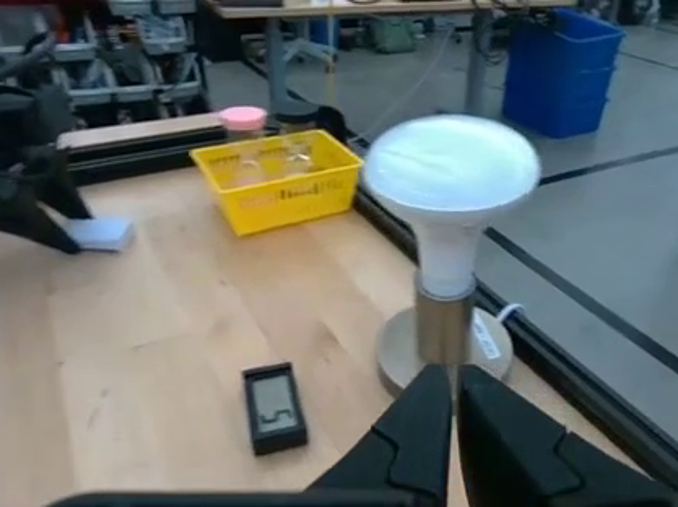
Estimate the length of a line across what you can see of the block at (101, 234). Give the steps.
Physical size ≈ 5.7 cm
Edges: (69, 234), (130, 234)
Apparent size = 130 − 69 = 61 px
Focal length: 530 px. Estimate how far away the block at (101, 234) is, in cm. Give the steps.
Depth = focal length × physical size / apparent size = 530 × 5.7 / 61 = 49.5 cm
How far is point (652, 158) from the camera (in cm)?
289.8
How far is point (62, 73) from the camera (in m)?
1.877
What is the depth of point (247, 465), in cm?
32.1
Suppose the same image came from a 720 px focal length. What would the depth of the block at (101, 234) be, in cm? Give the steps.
Depth = focal length × physical size / apparent size = 720 × 5.7 / 61 = 67.3 cm
